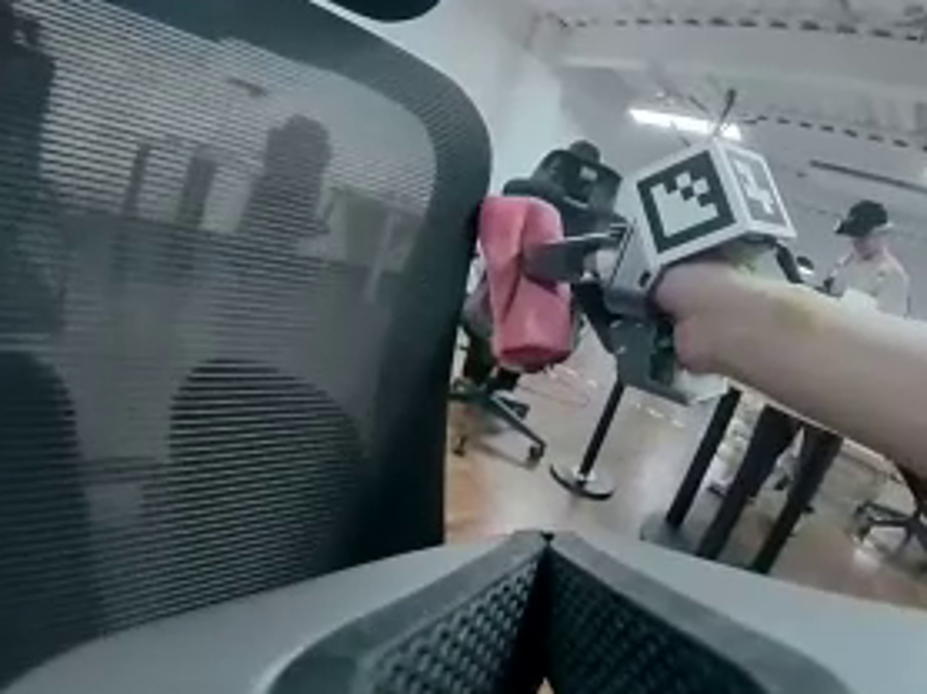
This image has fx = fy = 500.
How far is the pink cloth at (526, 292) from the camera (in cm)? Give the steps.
Real span ≈ 13.9 cm
Opposite edges: (516, 198), (534, 368)
Span in pixels = √((534 - 516)² + (368 - 198)²) = 171 px
Depth = focal length · real span / span in pixels = 500 · 13.9 / 171 = 40.6 cm
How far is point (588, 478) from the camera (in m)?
2.091
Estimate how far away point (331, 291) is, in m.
0.294
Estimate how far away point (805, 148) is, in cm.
443.3
